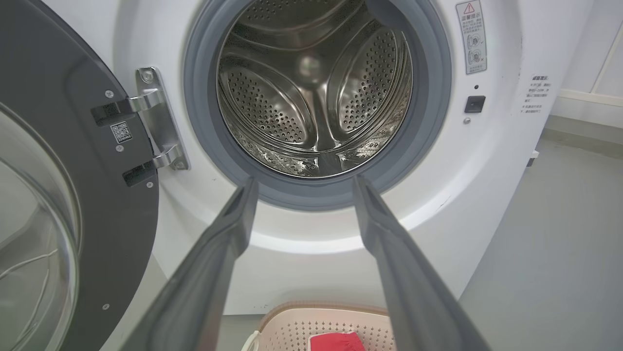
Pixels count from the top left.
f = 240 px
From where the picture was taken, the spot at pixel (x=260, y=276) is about 46.1cm away.
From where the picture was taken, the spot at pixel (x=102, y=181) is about 25.0cm away.
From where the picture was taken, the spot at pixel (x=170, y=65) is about 28.5cm away.
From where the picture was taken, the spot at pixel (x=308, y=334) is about 46.3cm away.
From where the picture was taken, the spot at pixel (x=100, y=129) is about 23.9cm away.
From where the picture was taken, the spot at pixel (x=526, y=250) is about 66.6cm away.
